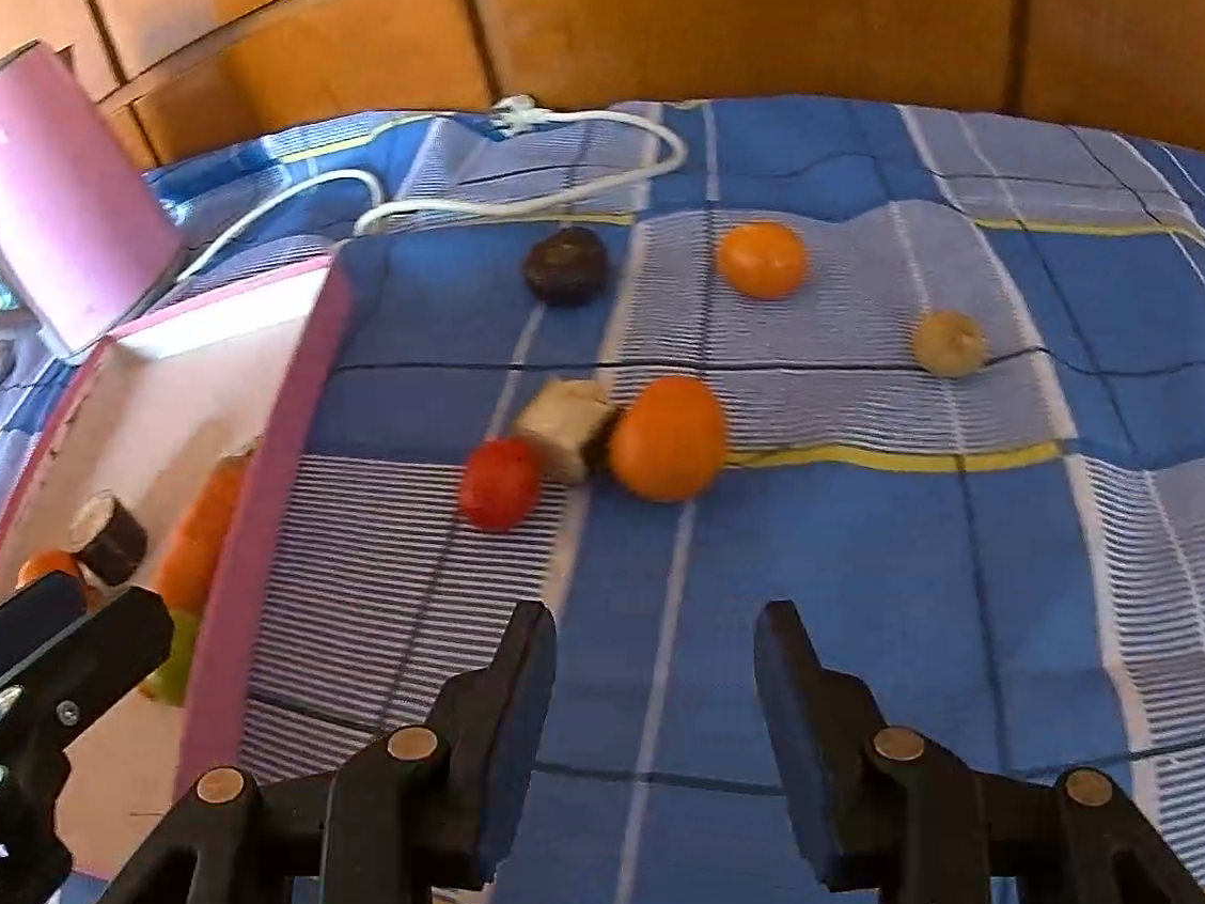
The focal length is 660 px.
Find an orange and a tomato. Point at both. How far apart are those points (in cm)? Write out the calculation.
Orange: pixel (670, 436), depth ≈ 19.3 cm
Tomato: pixel (498, 485), depth ≈ 20.1 cm
Offset in the image plane ≈ 5.5 cm
Depth offset = 20.1 - 19.3 = 0.8 cm
Straight-line distance = √(offset in the image plane² + depth offset²) = √(5.5² + 0.8²) = 5.6 cm
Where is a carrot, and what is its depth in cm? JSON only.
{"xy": [196, 547], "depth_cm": 18.7}
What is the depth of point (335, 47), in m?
0.400
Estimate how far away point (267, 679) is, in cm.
17.8
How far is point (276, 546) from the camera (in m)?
0.212
